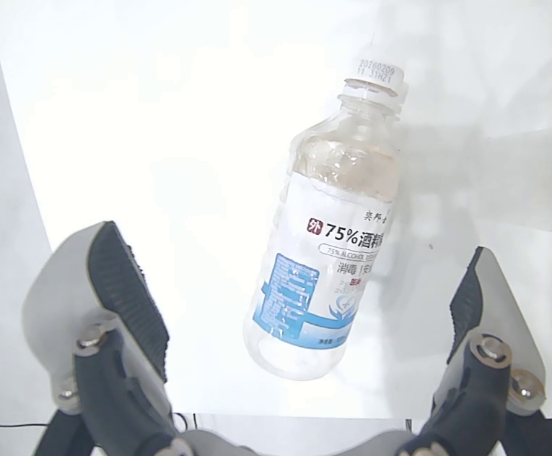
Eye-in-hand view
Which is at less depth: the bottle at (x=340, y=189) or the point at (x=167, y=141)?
The bottle at (x=340, y=189).
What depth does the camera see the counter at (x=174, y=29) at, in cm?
Approximately 22.6 cm.
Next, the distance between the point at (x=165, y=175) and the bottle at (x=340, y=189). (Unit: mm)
Approximately 142 mm.
